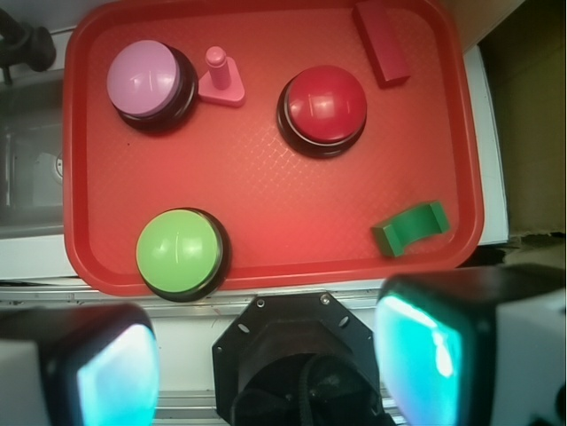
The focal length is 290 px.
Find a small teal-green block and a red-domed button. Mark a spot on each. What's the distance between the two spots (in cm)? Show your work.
Small teal-green block: at (412, 227), depth: about 27.0 cm
Red-domed button: at (323, 108), depth: about 25.5 cm
Offset across the image: about 13.6 cm
Depth offset = 27.0 - 25.5 = 1.5 cm
Distance = sqrt(offset across the image^2 + depth offset^2) = sqrt(13.6^2 + 1.5^2) = 13.7 cm
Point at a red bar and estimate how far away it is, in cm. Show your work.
Position in the image: (381, 43)
Edges: (365, 48), (396, 36)
Size in pixels = sqrt((396 - 365)^2 + (48 - 36)^2) = 33 px
Actual size: about 3.5 cm
Distance = focal length * actual size / size in pixels = 290 * 3.5 / 33 = 30.8 cm
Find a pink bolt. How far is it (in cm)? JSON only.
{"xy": [222, 79], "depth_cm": 27.3}
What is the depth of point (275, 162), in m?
0.29
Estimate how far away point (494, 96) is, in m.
0.30
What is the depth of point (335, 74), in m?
0.26
